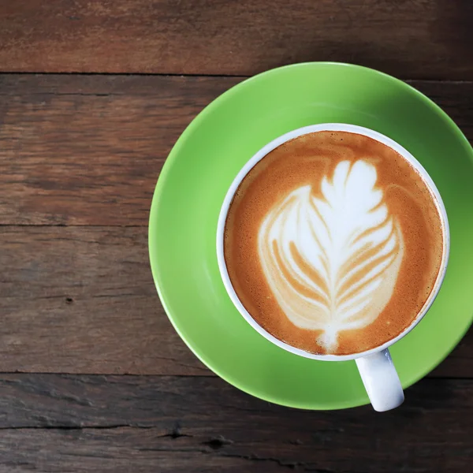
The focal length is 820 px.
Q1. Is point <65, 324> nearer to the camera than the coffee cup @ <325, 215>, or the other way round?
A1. The coffee cup @ <325, 215> is nearer the lens.

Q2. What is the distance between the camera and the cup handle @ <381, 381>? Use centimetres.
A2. I'd say 33.5 centimetres.

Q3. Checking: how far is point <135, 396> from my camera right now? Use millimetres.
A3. It's 415 millimetres away.

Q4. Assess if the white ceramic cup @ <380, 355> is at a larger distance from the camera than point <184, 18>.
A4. nope

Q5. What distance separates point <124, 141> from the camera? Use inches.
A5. I'd estimate 16.1 inches.

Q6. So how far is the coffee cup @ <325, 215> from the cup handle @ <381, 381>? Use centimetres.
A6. About 7.3 centimetres, straight-line.

